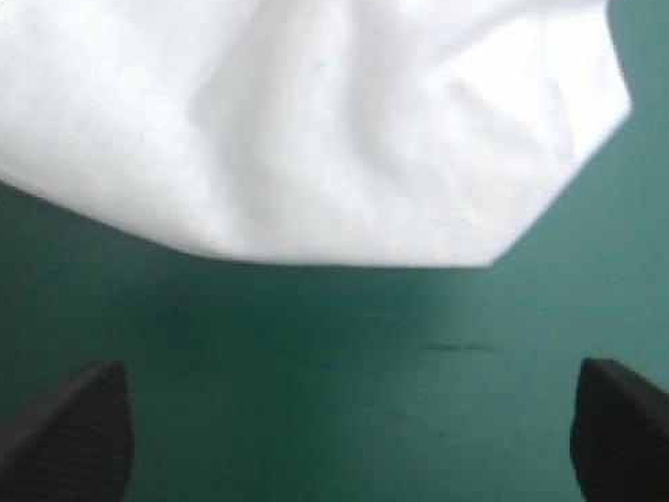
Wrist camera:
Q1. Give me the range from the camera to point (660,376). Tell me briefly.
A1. From where the picture was taken, point (660,376) is about 0.205 meters away.

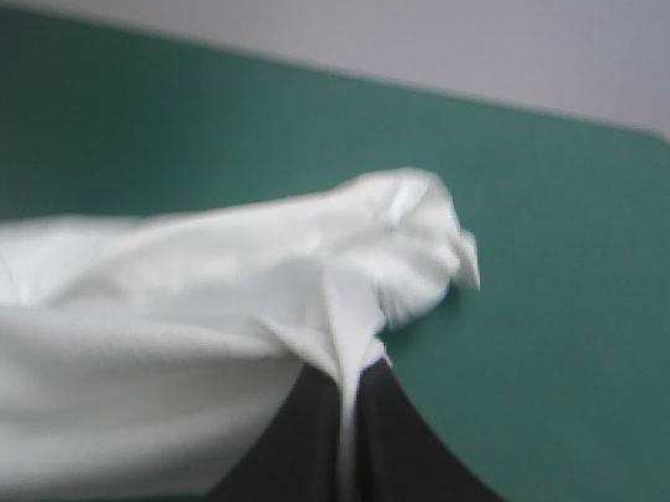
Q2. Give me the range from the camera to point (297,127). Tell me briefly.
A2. From where the picture was taken, point (297,127) is about 0.605 meters away.

